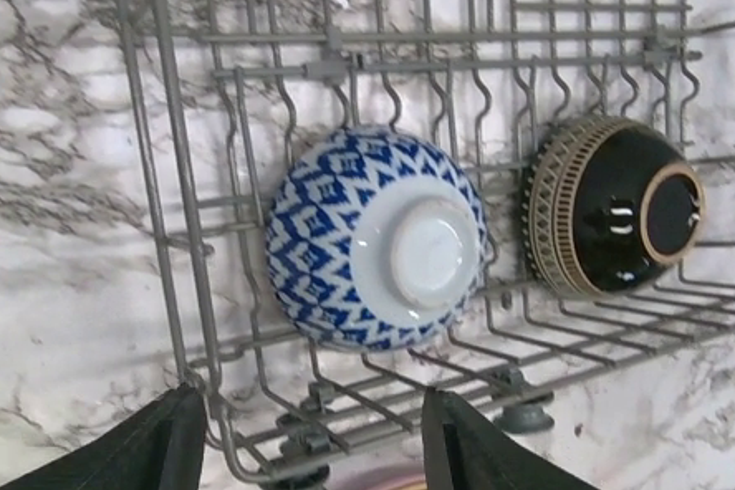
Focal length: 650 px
Q: Looking at this photo, what's the depth of the dark bowl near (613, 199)?
A) 67.2 centimetres
B) 34.2 centimetres
A: B) 34.2 centimetres
Q: Is the dark bowl left or right of the robot hand?
A) right
B) left
A: A) right
